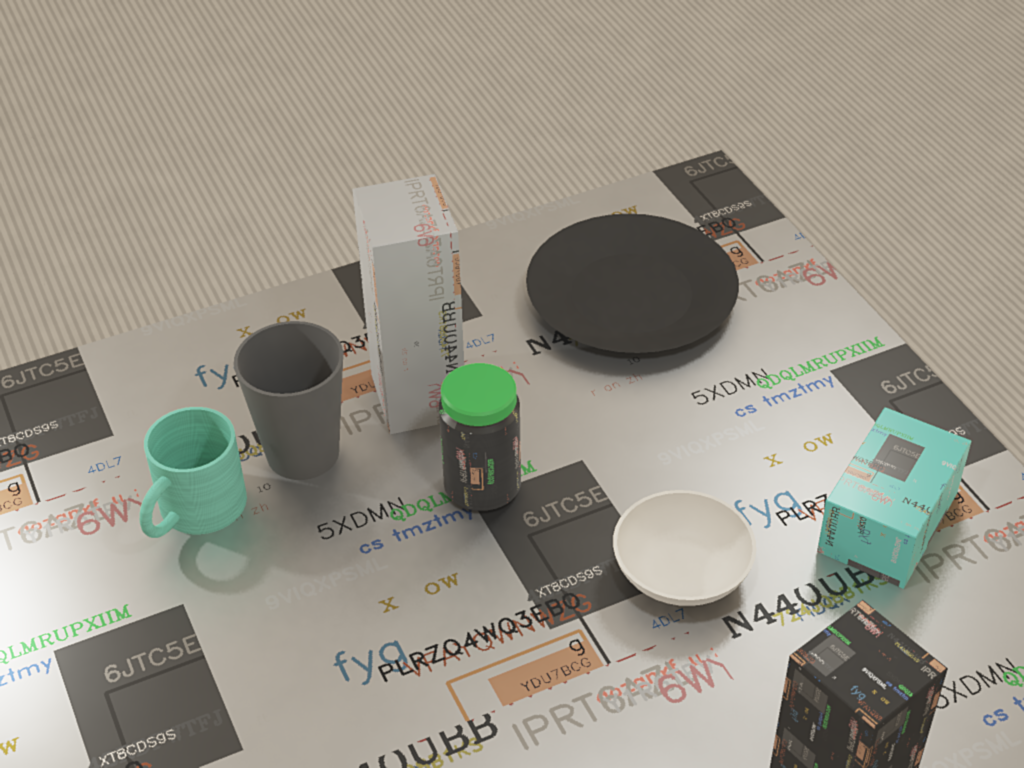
Given the plate at (632,283) and the box at (410,296), the farther one from the lens is the plate.
The vector from the plate at (632,283) to the box at (410,296) has a length of 0.31 m.
Judging by eye, the spot at pixel (596,306) is 1.52 m from the camera.
As the crow flies, the bowl at (684,547) to the spot at pixel (434,659) is 0.22 m.
The estimated distance from the spot at pixel (642,301) to the spot at pixel (964,55) is 2.22 m.
